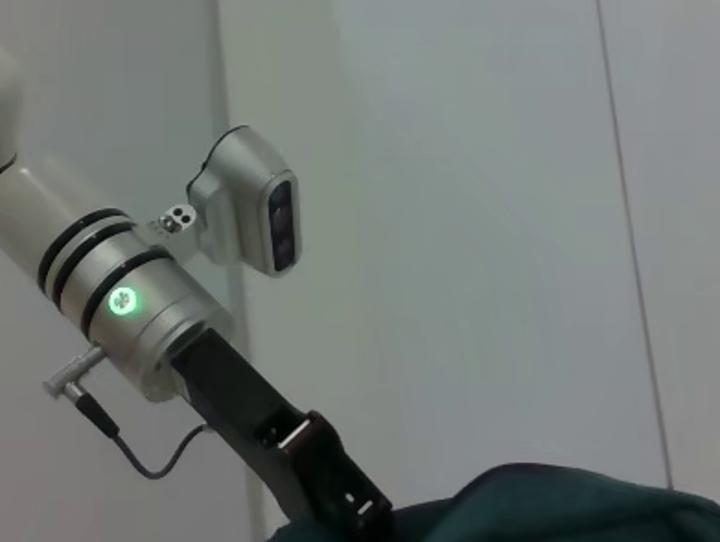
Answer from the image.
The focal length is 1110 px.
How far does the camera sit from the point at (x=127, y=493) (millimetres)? roughly 1487 mm
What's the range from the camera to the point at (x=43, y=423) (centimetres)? roughly 147.0 cm
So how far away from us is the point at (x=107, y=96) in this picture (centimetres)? roughly 154.5 cm
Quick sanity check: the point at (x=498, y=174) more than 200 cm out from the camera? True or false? false
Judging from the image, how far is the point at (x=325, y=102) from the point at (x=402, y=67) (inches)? roughly 7.9 in
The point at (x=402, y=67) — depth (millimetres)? roughly 1035 mm
